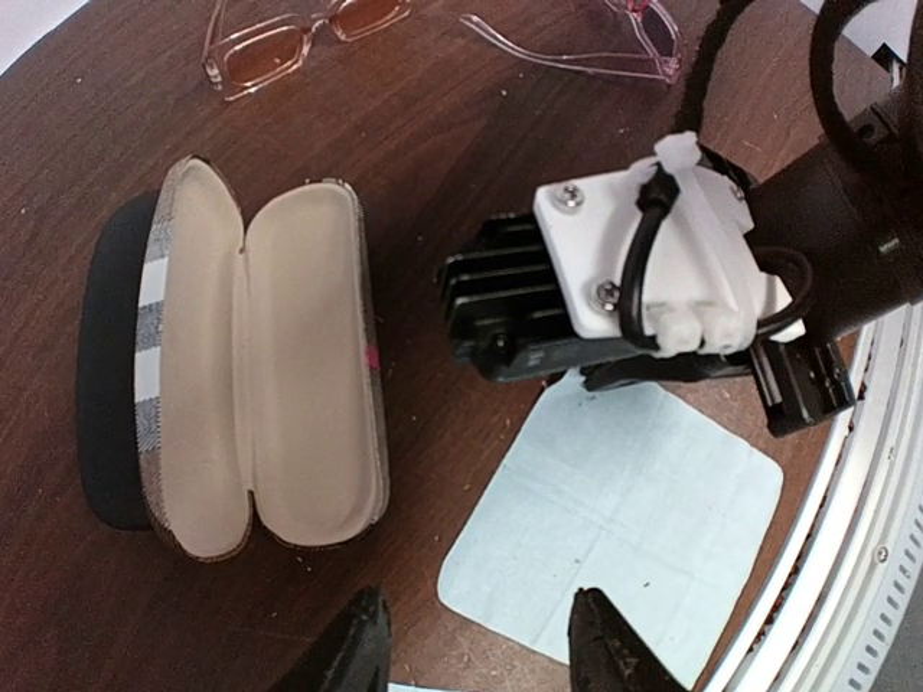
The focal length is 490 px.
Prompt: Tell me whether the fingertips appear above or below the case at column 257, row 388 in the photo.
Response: below

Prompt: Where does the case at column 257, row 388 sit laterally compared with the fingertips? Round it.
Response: 4 inches left

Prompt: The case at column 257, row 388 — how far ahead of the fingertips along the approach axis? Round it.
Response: about 4 inches

